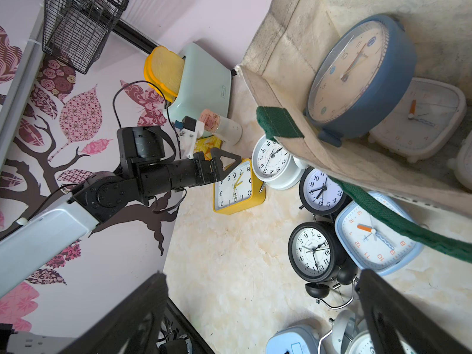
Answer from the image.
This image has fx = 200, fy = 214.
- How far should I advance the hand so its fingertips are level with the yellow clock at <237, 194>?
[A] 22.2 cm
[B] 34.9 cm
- B
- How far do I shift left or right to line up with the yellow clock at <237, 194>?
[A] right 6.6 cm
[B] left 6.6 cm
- B
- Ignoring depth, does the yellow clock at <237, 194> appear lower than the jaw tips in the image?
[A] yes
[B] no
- B
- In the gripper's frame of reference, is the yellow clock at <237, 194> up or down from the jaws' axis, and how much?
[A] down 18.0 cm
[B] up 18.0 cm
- A
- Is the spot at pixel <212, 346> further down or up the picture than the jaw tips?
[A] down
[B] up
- A
